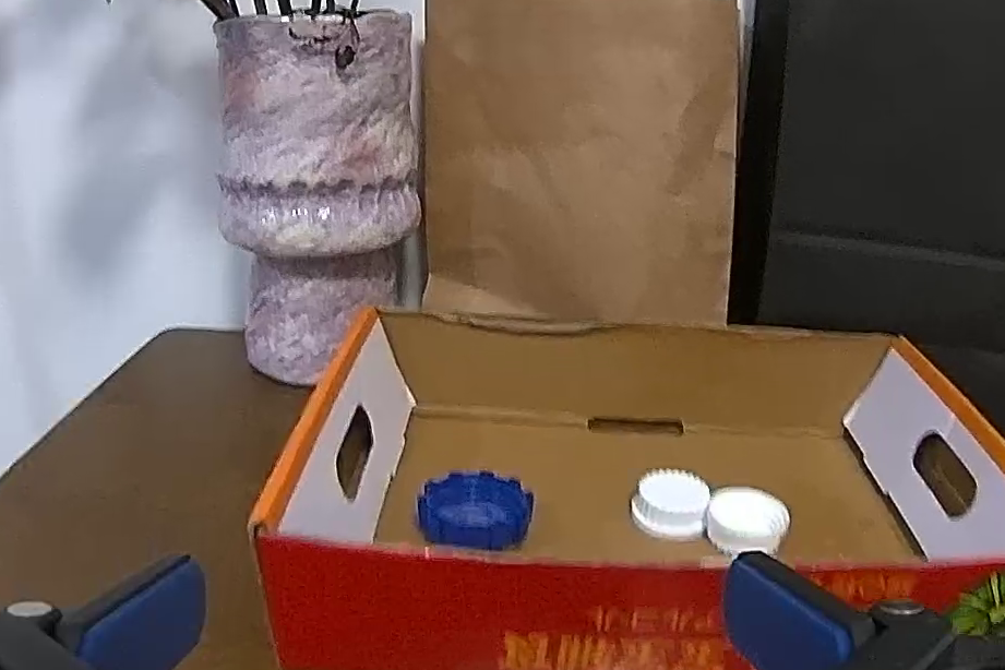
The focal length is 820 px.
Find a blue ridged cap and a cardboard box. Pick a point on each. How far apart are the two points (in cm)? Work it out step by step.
Blue ridged cap: at (461, 509), depth ≈ 37.3 cm
Cardboard box: at (849, 425), depth ≈ 47.6 cm
Gap across the image ≈ 24.7 cm
Depth gap = 47.6 − 37.3 = 10.3 cm
Total distance = √(gap across the image² + depth gap²) = √(24.7² + 10.3²) = 26.8 cm
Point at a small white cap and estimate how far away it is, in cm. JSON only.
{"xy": [667, 504], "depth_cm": 38.9}
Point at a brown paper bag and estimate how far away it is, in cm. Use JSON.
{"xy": [576, 110], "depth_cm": 49.3}
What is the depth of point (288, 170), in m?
0.461
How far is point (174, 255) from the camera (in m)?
0.638
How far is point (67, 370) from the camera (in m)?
0.699
